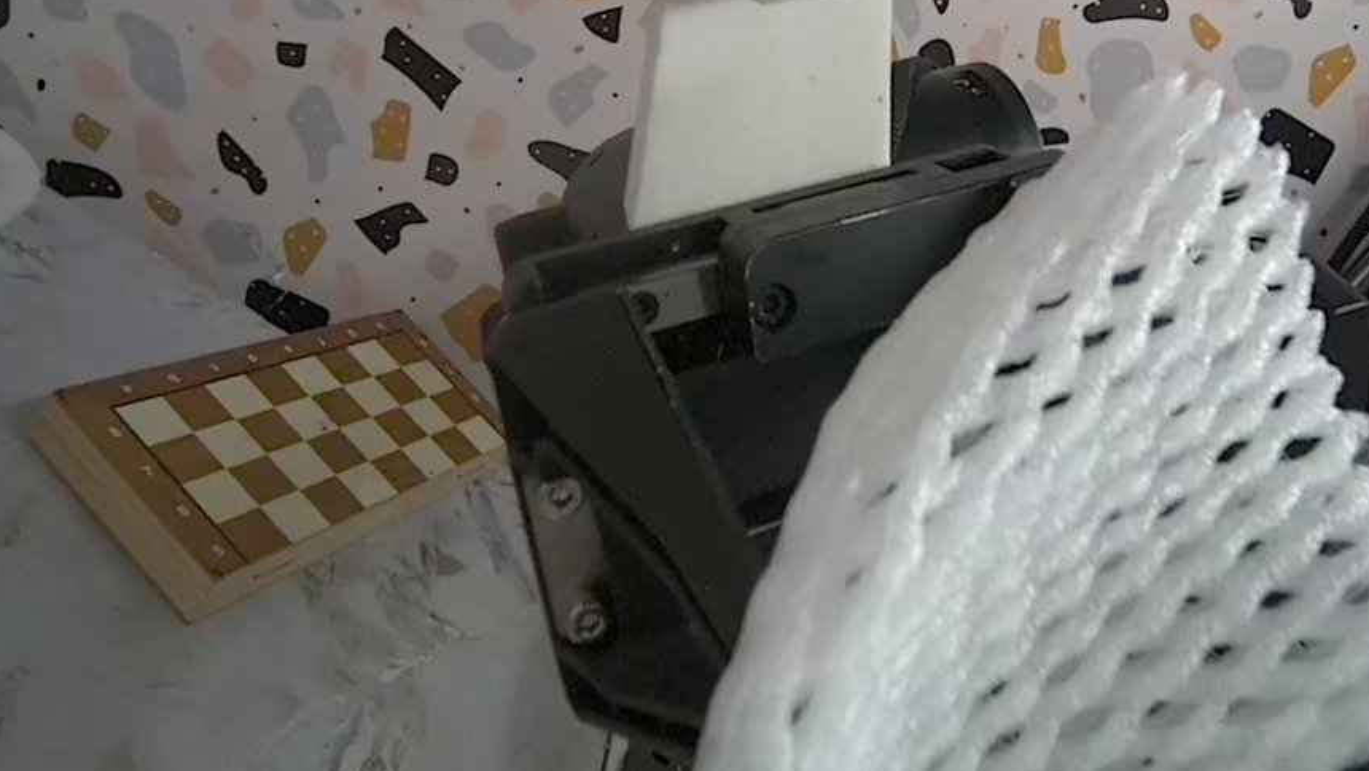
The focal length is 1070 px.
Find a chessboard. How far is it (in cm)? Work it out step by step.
Position in the image: (247, 456)
Edges: (225, 350), (326, 553)
Size in pixels = √((326 − 225)² + (553 − 350)²) = 227 px
Real size ≈ 12.5 cm
Distance from the camera = focal length × real size ÷ size in pixels = 1070 × 12.5 ÷ 227 = 58.9 cm
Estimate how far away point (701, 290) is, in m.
0.181
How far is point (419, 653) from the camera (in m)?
0.557
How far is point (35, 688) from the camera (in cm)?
42.8
